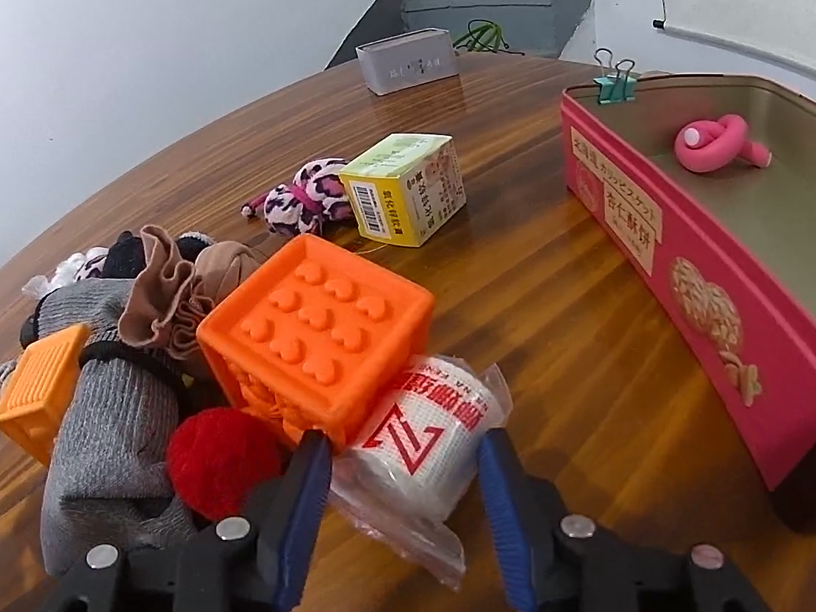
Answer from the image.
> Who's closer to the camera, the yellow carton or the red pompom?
red pompom
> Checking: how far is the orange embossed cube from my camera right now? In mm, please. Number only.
125
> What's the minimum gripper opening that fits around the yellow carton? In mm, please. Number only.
65
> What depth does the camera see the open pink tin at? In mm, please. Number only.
127
